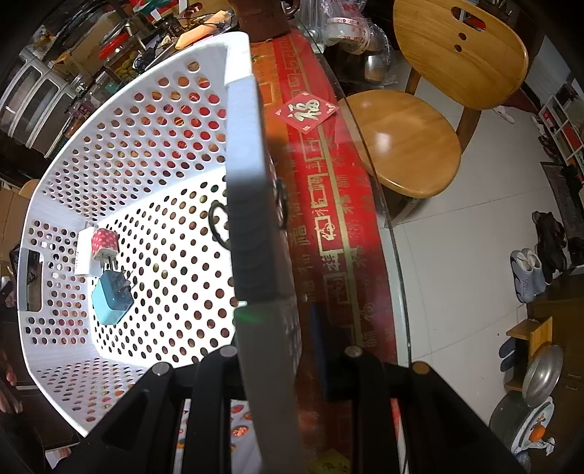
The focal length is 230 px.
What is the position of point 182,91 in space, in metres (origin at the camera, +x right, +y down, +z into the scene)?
(-0.072, -0.107, 0.110)

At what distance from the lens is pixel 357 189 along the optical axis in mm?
181

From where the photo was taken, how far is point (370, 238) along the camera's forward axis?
0.563 feet

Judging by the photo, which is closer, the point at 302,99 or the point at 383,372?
the point at 383,372

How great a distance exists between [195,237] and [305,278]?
102 millimetres

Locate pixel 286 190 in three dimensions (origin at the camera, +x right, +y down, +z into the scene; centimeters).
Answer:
(-0.2, -5.2, 19.1)

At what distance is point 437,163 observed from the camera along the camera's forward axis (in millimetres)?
530

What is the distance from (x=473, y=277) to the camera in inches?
31.17

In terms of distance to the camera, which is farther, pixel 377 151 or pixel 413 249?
pixel 413 249

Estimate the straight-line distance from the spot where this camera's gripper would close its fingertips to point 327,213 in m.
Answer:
0.091

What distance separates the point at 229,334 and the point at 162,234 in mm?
116

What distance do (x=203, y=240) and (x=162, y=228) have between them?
0.180 ft

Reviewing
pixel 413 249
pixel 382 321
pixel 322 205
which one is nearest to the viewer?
pixel 382 321

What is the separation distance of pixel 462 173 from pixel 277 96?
117.1 centimetres

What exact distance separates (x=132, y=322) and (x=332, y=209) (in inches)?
9.00

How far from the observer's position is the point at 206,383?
62 mm

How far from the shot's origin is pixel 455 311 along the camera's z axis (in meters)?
0.788

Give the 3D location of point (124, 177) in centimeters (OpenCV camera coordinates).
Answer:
(-16.9, -7.5, 17.7)

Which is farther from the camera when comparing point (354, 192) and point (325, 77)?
point (325, 77)

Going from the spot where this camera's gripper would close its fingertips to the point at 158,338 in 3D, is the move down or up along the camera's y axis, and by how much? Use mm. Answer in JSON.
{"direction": "down", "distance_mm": 47}

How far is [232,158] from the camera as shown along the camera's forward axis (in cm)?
4.9

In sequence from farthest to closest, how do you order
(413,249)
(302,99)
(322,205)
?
(413,249), (302,99), (322,205)

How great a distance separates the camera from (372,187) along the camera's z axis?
18.0 cm

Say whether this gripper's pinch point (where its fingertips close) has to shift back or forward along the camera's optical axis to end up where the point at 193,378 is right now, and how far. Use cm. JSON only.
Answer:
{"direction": "back", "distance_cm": 6.0}

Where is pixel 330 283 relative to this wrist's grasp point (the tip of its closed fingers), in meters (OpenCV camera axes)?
(0.031, -0.011, 0.041)

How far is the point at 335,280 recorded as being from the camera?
170 millimetres

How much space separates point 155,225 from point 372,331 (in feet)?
0.731
